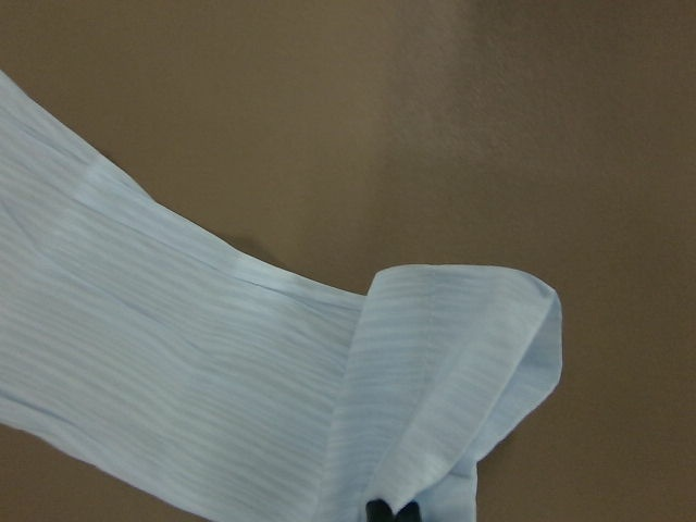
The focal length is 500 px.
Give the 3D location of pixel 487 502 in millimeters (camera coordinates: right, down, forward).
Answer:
(59, 104, 215)

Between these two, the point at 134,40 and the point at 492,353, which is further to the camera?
the point at 134,40

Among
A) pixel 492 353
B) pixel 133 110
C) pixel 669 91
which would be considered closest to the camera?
pixel 492 353

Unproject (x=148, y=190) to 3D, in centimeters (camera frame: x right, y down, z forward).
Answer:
(-9.8, -3.4, 24.6)

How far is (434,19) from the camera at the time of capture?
0.790 ft

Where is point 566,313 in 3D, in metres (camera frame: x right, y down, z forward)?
(0.095, 0.024, 0.220)

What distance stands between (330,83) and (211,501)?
0.663 ft

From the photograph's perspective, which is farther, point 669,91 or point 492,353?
point 669,91

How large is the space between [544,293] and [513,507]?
0.302 ft

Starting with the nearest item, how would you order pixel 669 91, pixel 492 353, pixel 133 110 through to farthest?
pixel 492 353 → pixel 669 91 → pixel 133 110

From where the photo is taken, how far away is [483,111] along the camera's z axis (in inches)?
9.17

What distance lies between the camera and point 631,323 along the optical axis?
21.6 centimetres

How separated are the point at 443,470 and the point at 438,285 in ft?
0.245

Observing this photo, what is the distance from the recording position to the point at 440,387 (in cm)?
20.3

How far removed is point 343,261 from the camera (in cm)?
23.3

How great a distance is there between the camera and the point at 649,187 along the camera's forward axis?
222mm

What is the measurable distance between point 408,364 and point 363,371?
0.80 inches

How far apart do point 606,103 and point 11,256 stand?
0.294m

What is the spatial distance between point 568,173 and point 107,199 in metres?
0.219

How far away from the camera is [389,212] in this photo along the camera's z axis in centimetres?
23.3

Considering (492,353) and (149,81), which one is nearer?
(492,353)

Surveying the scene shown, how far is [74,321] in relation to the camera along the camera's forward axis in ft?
0.796

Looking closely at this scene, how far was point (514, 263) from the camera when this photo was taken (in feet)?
0.736
